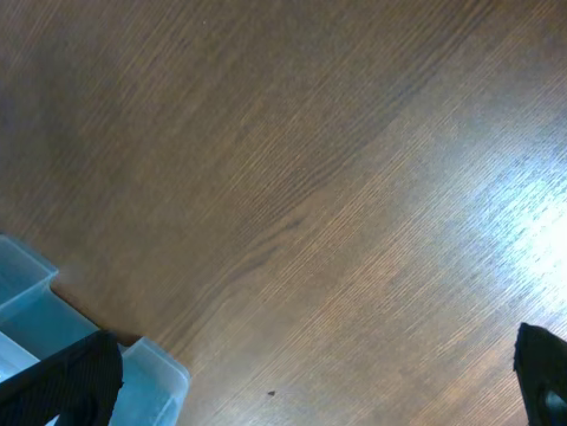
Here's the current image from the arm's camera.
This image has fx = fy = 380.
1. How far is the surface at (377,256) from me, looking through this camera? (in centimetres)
34.7cm
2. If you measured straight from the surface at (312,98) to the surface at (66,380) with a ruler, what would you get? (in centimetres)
28.9cm
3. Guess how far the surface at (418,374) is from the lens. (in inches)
14.4in
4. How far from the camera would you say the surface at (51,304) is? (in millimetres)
367mm
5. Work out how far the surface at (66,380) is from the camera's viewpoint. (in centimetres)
7.6cm
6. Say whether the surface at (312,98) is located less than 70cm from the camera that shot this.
Yes
